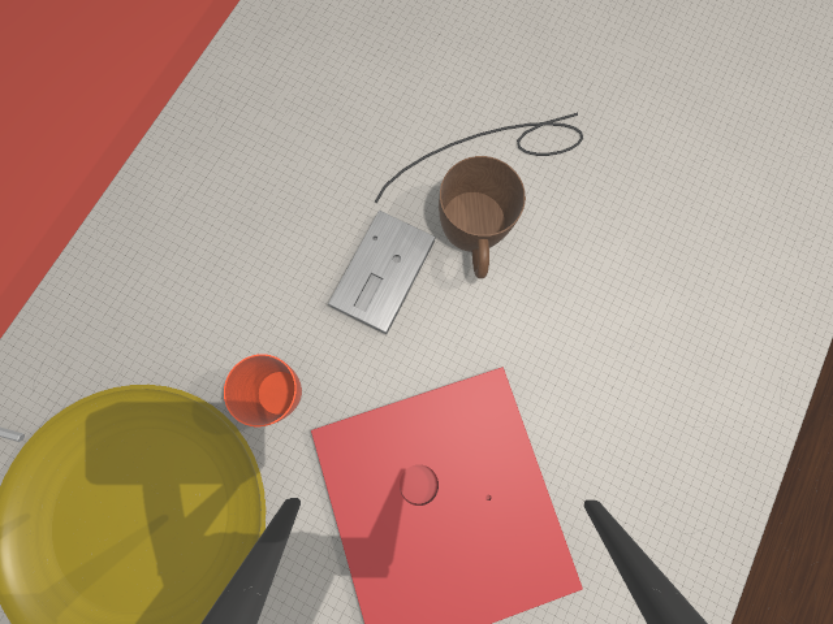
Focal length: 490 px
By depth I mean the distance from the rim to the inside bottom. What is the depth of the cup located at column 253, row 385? 6.3 cm
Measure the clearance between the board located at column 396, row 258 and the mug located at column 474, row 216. 1.0 cm
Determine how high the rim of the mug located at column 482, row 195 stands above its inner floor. 6.0 cm
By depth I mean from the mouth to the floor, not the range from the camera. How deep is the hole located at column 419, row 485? 1.1 cm
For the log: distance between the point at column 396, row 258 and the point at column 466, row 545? 26.8 cm
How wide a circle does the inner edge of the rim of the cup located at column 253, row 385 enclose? 5.6 cm
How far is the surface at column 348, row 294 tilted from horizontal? 1 deg
